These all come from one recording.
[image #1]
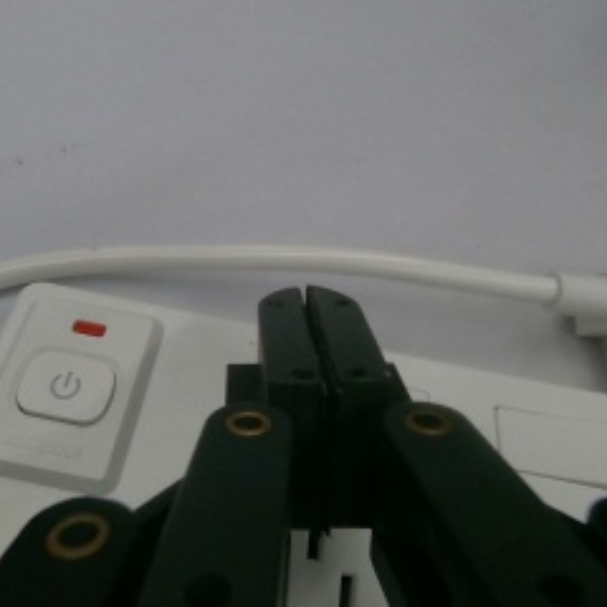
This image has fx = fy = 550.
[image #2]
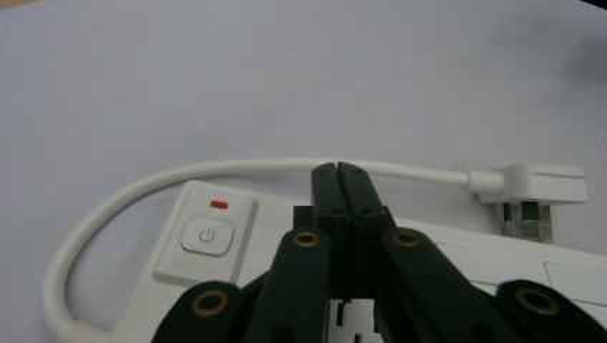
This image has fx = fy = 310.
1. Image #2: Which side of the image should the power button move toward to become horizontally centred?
right
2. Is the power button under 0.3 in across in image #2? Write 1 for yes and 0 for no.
0
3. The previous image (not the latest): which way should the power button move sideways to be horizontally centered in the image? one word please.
right
